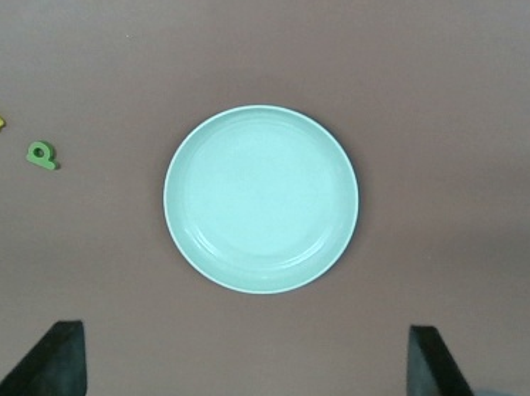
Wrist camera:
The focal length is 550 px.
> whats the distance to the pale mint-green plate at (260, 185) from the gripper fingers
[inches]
16.3 inches
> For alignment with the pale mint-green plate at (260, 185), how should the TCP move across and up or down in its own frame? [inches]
left 0.5 inches and down 1.5 inches
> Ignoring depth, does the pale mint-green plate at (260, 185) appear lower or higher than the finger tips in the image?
higher
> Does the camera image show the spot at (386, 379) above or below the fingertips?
below
